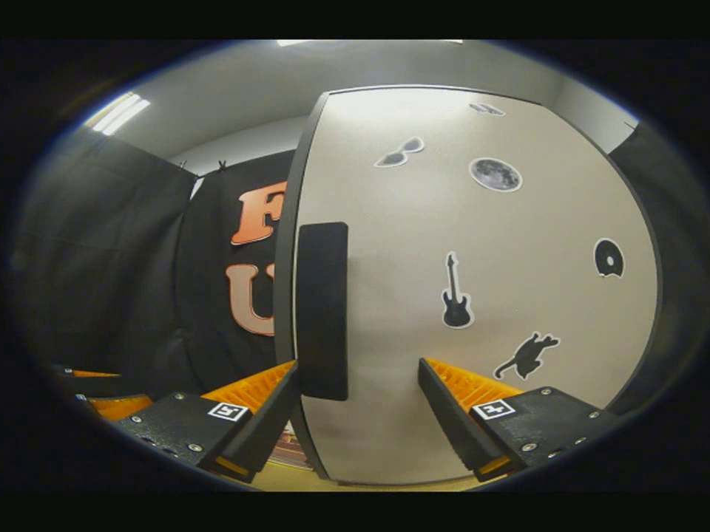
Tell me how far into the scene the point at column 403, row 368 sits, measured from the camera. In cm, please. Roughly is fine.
15 cm.
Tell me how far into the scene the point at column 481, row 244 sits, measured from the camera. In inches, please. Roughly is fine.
6 in.
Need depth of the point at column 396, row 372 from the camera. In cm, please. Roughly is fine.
15 cm.
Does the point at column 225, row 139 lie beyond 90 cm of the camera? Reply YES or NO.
YES.
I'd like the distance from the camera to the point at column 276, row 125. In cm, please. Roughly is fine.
158 cm.
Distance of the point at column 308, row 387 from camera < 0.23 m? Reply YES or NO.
YES.
